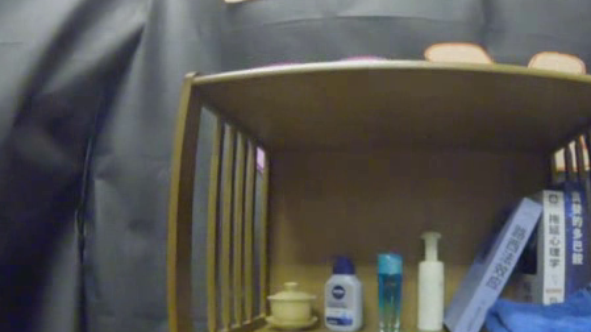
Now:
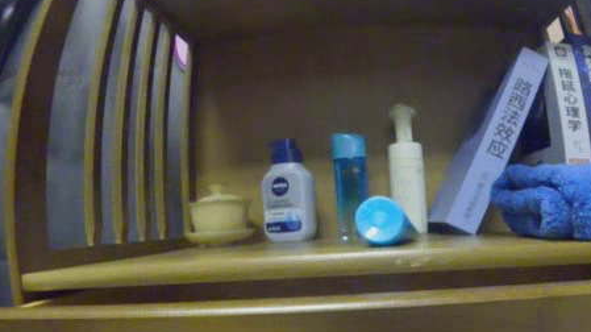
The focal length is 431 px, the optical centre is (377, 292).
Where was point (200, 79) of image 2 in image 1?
[275, 182]
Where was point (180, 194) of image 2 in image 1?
[260, 280]
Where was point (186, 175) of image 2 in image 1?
[264, 263]
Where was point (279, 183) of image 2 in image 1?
[338, 290]
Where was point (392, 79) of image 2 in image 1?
[427, 201]
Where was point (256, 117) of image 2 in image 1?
[319, 223]
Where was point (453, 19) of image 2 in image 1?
[480, 148]
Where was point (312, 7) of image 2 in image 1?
[368, 137]
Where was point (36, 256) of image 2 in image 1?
out of view
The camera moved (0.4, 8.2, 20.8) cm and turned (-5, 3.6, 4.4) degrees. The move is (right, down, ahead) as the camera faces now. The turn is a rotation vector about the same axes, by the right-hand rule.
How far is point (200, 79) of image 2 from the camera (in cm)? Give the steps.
Same point in image 1: (275, 182)
Lens distortion: too large to triangulate
Estimated depth ≈ 53.6 cm
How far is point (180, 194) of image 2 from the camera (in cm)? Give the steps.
Same point in image 1: (260, 280)
Lens distortion: too large to triangulate
Estimated depth ≈ 52.3 cm
